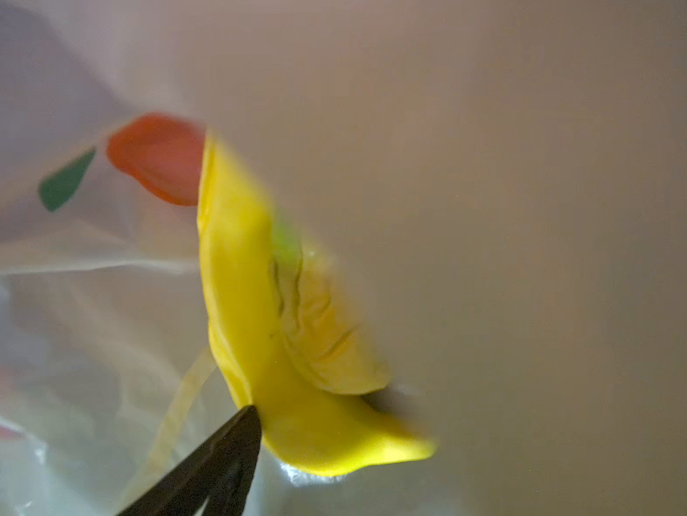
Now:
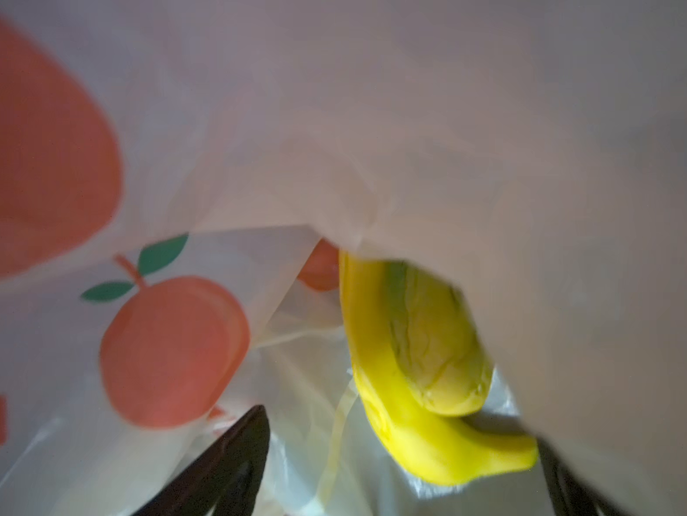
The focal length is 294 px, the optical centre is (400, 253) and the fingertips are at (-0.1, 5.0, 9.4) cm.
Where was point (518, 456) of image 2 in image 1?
[418, 444]
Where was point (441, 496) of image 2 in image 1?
[319, 484]
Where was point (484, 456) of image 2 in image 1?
[377, 439]
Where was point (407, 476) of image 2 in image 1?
[278, 464]
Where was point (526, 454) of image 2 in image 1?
[427, 442]
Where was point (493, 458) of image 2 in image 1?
[388, 444]
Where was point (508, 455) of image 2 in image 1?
[407, 442]
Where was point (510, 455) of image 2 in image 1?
[408, 442]
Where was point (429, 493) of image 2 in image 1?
[305, 479]
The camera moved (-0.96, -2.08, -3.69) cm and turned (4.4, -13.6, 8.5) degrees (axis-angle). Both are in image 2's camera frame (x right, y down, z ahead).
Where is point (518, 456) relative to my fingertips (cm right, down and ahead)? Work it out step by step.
Same point in image 1: (418, 444)
Lens distortion: small, but non-square pixels can throw off triangulation
Depth by eye ≈ 13.5 cm
Right of the camera ≈ 5.5 cm
Down from the camera ≈ 8.8 cm
From the fingertips = (right, down, depth) - fingertips = (5.5, 8.8, 13.5) - (-0.1, 5.0, 9.4) = (5.6, 3.8, 4.1) cm
Is that point where the fingertips would close? no
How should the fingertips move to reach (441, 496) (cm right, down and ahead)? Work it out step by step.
Same point in image 1: (319, 484)
Lens distortion: small, but non-square pixels can throw off triangulation
Depth by eye ≈ 15.7 cm
Right of the camera ≈ 2.2 cm
Down from the camera ≈ 12.2 cm
From the fingertips = (right, down, depth) - fingertips = (2.2, 12.2, 15.7) - (-0.1, 5.0, 9.4) = (2.3, 7.2, 6.3) cm
Is that point where the fingertips would close? no
